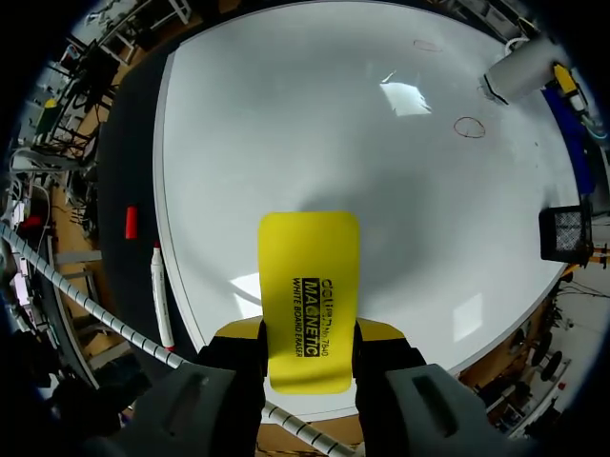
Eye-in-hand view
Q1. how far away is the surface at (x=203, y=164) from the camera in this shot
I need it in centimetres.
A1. 16.4 centimetres

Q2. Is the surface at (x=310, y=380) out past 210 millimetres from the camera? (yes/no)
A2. No

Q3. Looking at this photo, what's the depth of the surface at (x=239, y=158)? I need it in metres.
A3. 0.162 metres

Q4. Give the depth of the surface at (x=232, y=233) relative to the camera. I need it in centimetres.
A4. 16.2 centimetres

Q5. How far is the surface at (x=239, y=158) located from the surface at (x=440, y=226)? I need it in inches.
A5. 7.5 inches

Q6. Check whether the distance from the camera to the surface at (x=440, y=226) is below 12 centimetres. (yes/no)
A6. No

